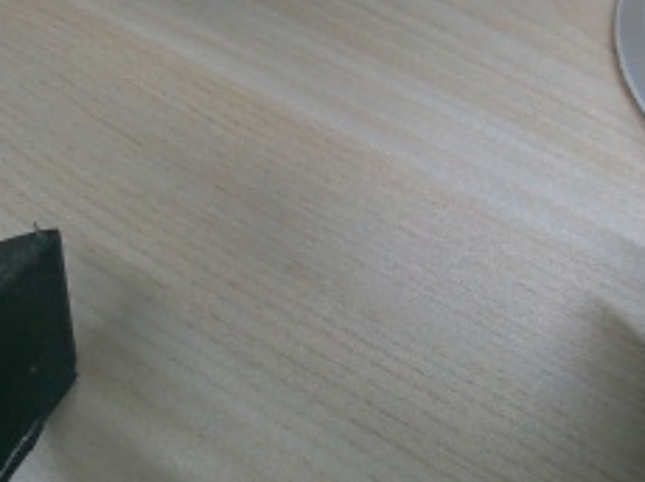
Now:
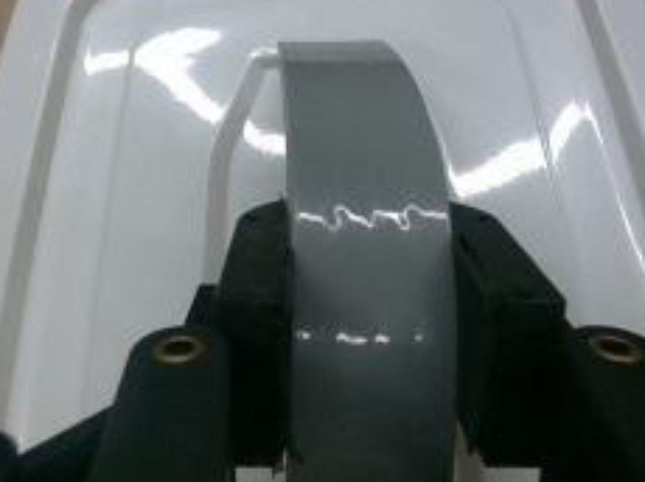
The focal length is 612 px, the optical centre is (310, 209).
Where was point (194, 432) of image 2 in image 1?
on the gripper
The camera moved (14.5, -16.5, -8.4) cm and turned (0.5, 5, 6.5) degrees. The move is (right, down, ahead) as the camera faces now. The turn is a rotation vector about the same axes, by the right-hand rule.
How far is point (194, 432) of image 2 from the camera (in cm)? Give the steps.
In image 1: it moves with the camera, so can't triangulate
Estimated depth ≈ 5.5 cm
